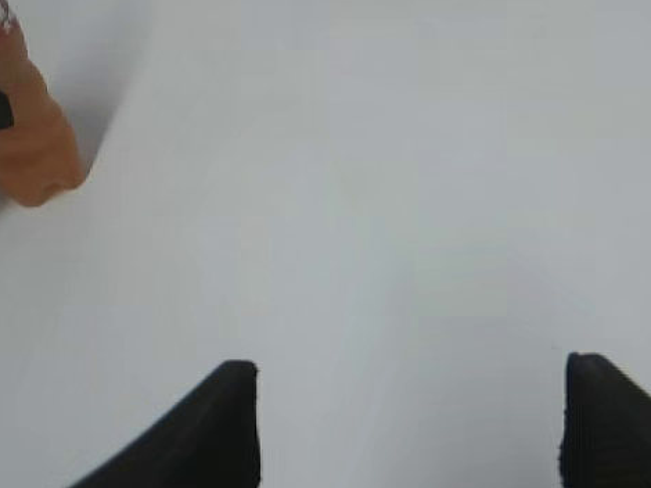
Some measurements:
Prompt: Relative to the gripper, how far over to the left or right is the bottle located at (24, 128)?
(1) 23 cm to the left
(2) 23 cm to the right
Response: 1

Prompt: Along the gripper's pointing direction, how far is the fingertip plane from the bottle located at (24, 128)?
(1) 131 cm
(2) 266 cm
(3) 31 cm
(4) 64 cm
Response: 3

